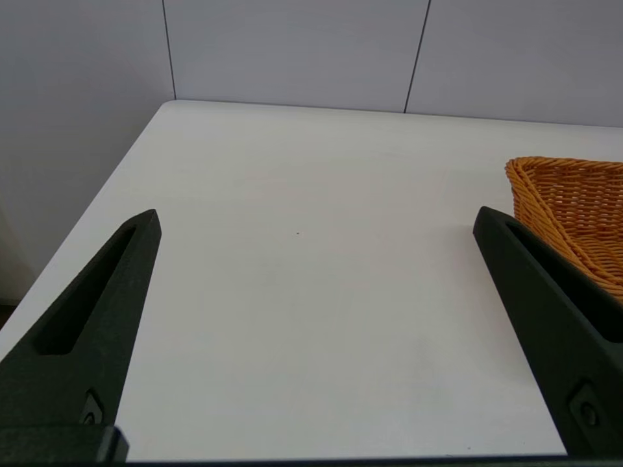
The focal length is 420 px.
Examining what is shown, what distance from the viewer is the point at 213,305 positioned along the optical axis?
1.180ft

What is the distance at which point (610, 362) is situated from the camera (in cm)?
7.4

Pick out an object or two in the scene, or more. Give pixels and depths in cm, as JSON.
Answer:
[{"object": "bare table", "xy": [287, 195], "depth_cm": 49.6}]

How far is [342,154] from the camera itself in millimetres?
585

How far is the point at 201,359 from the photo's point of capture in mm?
318

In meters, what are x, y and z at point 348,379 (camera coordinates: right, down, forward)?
(0.028, 0.111, 0.319)

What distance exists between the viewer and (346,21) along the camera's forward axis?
2.027ft

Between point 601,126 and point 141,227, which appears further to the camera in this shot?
point 601,126

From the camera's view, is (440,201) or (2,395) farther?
(440,201)

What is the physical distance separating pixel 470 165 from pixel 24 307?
21.86 inches

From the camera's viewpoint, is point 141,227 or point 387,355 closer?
point 141,227

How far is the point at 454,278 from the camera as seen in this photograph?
0.416 meters

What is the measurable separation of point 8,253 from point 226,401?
36.08 inches

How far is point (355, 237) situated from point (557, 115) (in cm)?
51.2

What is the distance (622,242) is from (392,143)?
307 mm

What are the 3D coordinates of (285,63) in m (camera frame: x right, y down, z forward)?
(-0.041, -0.265, 0.655)

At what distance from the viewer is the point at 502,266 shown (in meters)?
0.110

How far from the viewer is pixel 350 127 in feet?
2.143
